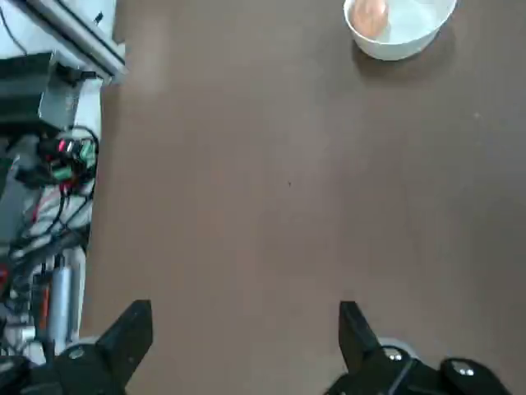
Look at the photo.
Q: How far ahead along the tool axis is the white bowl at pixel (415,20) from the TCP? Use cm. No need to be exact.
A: 27
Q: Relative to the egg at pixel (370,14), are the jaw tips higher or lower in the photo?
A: lower
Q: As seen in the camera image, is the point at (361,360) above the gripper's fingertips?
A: no
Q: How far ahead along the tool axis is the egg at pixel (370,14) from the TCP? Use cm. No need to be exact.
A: 27
